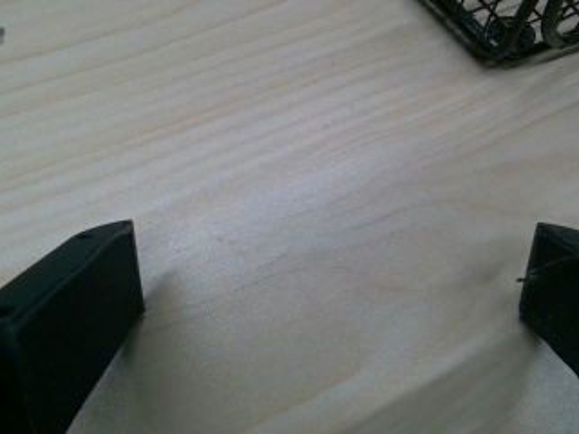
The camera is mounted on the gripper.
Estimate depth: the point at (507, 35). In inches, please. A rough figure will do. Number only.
5

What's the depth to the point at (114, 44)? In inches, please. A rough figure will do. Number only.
6

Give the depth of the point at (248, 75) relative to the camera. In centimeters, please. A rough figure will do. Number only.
13

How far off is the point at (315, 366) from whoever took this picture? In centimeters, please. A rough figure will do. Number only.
9

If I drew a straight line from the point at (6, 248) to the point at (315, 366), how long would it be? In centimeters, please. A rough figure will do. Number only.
9

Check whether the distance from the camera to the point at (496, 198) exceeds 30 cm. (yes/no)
no

